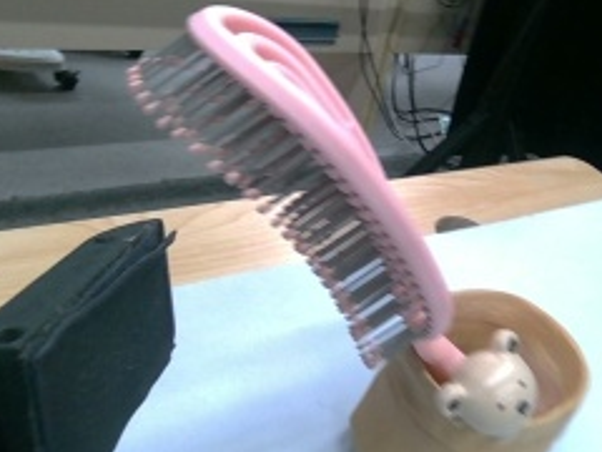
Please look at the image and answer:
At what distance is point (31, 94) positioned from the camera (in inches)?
65.96

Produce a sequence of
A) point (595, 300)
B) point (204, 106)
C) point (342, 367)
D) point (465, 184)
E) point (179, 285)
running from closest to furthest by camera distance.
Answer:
point (204, 106)
point (342, 367)
point (179, 285)
point (595, 300)
point (465, 184)

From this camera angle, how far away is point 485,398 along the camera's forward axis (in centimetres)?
16.5

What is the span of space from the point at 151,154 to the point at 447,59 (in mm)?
1082

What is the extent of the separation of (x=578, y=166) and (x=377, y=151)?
3.906 feet

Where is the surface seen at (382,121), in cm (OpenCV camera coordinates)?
(27.0, -34.1, 175.4)

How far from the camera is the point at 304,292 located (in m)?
0.329

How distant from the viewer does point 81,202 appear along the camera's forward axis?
1345 mm

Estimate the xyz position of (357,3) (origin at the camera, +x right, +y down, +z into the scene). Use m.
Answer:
(0.154, -0.598, 1.435)

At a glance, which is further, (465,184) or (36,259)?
(465,184)

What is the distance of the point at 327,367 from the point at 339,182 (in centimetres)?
18.9

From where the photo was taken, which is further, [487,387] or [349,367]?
[349,367]

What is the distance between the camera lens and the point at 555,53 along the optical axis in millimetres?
1354

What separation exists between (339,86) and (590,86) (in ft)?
2.416

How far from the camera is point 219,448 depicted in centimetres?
24.4

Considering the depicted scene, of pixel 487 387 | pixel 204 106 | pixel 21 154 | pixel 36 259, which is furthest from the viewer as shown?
pixel 21 154

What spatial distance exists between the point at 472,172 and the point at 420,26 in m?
1.183

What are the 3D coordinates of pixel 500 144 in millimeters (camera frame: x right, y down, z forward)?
(561, -229, 1474)

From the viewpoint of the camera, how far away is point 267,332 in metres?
0.299

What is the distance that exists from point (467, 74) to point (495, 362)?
143.1 cm

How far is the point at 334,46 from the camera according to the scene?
149.3 cm

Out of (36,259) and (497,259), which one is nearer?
(36,259)

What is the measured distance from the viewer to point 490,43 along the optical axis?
1.395m
